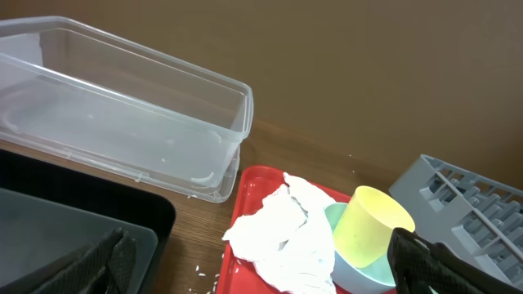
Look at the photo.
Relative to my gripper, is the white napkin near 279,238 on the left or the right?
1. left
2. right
2

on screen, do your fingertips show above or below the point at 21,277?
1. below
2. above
2

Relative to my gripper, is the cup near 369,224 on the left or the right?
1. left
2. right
2

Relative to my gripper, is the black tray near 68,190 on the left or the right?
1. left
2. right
1

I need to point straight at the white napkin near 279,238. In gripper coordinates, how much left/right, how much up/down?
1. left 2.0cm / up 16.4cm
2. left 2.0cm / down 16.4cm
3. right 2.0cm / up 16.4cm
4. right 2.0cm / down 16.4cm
4

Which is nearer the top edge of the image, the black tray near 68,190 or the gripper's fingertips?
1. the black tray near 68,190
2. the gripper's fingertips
1

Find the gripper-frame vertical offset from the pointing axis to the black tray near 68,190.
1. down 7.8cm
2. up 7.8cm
1

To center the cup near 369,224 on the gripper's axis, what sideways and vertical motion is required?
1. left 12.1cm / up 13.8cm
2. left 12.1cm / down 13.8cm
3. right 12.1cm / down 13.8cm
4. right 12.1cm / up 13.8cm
3

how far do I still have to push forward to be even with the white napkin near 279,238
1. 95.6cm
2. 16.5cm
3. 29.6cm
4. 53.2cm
2

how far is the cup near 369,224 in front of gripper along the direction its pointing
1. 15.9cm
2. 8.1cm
1

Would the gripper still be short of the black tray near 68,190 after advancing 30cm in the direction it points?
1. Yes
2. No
2

